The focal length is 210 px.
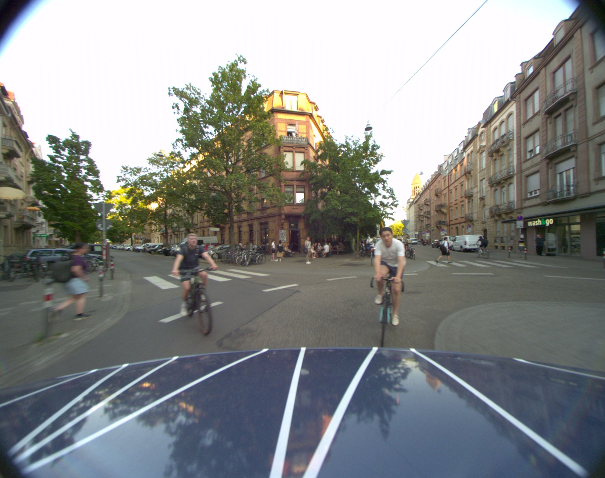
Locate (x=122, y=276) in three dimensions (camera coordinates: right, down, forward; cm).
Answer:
(-966, 188, 1134)

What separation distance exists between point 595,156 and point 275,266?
21.4m

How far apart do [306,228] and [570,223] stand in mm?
21742

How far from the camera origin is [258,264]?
1505cm

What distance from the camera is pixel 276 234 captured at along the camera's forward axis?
76.3ft

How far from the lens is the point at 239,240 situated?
2918 cm

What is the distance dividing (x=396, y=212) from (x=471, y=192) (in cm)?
2606

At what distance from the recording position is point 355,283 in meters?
8.25

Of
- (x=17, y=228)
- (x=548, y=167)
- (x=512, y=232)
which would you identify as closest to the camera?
(x=548, y=167)

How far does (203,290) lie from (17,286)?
1077 cm

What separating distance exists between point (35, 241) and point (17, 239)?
35.9 feet

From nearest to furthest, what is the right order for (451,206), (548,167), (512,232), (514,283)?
(514,283) < (548,167) < (512,232) < (451,206)

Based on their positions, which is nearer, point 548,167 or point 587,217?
point 587,217

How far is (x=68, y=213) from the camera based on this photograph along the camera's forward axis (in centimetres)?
1981

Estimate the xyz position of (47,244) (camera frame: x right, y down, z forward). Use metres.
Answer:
(-46.70, 0.55, 38.65)

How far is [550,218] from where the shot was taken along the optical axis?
52.8ft

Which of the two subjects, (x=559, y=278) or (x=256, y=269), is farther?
(x=256, y=269)

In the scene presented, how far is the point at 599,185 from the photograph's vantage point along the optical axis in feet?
42.7

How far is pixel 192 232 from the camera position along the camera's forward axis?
41.7 meters

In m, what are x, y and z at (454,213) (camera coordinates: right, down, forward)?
(27.93, -5.24, 39.48)

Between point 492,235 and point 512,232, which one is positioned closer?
point 512,232

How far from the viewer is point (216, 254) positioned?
1738 centimetres

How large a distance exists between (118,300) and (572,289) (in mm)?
13969
